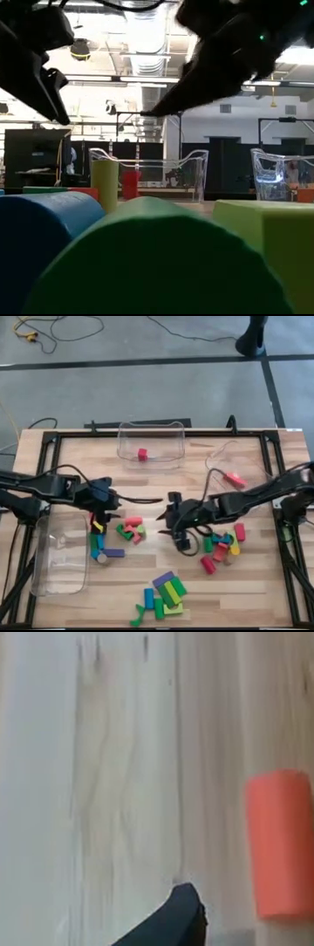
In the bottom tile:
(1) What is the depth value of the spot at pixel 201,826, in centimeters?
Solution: 23.5cm
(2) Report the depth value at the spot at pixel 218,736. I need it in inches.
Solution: 9.8in
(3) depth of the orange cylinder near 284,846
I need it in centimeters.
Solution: 19.5cm
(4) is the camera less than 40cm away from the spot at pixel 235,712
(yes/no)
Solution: yes
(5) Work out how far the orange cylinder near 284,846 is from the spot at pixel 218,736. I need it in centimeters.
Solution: 7.7cm
